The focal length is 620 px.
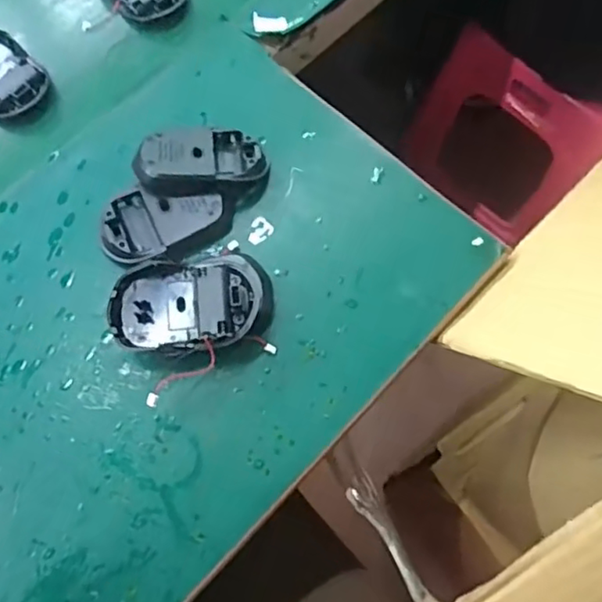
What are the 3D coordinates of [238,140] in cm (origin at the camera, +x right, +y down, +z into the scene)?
(-4.8, -12.2, 46.8)

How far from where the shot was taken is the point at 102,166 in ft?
1.538

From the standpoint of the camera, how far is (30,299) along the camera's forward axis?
43.1 cm

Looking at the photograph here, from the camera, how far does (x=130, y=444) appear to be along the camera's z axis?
0.399 meters

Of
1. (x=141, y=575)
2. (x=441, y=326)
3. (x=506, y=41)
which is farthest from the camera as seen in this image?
(x=506, y=41)

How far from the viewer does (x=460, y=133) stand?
104.3 centimetres

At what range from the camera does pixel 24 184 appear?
459mm

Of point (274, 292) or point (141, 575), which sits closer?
point (141, 575)

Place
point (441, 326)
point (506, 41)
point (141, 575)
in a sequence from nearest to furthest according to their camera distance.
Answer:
point (141, 575) → point (441, 326) → point (506, 41)

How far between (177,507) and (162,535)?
0.062 feet

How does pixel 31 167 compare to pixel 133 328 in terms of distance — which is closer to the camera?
pixel 133 328

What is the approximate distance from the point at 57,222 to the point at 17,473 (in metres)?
0.178

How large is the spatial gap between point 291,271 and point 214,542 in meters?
0.186

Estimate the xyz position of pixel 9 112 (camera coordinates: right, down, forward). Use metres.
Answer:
(-0.230, -0.148, 0.481)

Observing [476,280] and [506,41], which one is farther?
[506,41]

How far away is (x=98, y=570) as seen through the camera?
0.375 metres

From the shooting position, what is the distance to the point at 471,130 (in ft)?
3.363

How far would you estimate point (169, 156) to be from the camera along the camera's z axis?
1.439 feet

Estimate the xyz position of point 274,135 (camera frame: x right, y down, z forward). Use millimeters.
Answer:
(-21, -130, 488)

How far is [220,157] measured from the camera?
45.0 cm

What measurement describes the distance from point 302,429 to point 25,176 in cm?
28.1

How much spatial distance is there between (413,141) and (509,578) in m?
0.891

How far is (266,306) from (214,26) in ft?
0.826
